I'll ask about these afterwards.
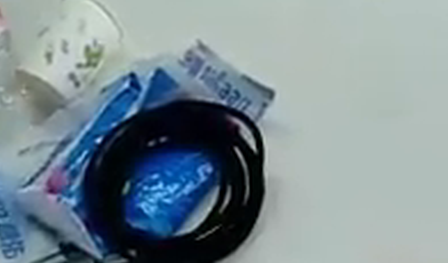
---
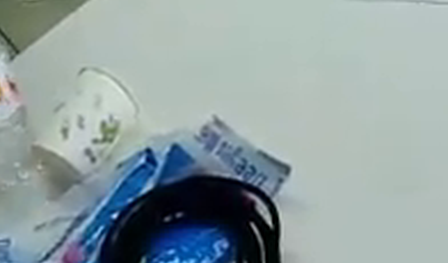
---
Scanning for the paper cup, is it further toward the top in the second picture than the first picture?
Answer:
no
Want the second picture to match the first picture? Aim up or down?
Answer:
down
